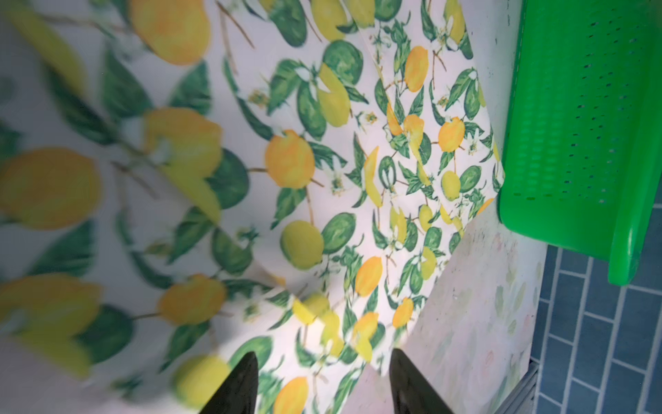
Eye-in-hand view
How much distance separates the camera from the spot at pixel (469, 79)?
17.7 centimetres
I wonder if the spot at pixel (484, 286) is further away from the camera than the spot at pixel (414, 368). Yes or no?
yes
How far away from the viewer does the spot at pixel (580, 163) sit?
20.5 centimetres
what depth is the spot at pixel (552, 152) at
22.0 centimetres
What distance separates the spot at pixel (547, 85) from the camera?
22.2 centimetres
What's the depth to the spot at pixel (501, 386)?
38.6 centimetres
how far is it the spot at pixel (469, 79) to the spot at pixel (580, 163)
13.0 centimetres
